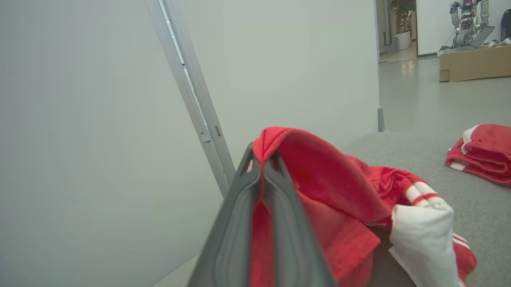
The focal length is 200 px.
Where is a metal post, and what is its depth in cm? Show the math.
Position in the image: (192, 95)
Opposite edges: (183, 99), (208, 91)
Apparent size = √((208 - 183)² + (99 - 91)²) = 26 px
True size ≈ 7.4 cm
Depth = focal length · true size / apparent size = 200 · 7.4 / 26 = 56.9 cm
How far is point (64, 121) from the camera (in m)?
0.411
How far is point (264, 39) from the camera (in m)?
0.652
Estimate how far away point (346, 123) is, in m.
0.975
